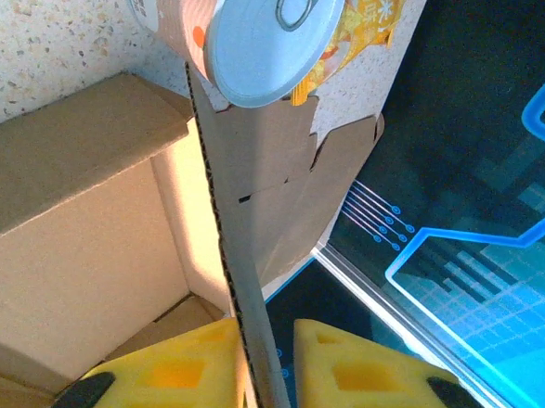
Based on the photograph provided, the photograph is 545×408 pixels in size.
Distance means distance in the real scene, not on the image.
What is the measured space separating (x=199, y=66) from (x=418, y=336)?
0.831 meters

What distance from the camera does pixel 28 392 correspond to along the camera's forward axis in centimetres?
28.6

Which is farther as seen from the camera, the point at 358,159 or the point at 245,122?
the point at 358,159

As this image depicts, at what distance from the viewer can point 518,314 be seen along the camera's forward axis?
0.591 meters

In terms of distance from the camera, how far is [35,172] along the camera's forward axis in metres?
0.137

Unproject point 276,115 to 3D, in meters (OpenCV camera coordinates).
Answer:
(0.003, -0.074, 0.301)

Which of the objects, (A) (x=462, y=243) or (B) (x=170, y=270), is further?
(A) (x=462, y=243)

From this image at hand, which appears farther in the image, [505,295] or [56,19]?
[505,295]

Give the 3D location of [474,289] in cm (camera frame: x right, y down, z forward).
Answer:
(35.1, 14.9, 62.9)

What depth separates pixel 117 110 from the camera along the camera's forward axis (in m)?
0.161

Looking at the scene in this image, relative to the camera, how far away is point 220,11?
0.399ft

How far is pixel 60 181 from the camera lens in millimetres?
136

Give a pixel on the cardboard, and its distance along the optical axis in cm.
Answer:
(247,169), 32.6 cm

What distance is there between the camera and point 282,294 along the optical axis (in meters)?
0.868

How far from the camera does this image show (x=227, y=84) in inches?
5.81

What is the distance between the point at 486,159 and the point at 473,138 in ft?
0.111

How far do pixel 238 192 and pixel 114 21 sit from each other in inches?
7.82

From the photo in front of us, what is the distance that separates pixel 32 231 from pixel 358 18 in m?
0.235
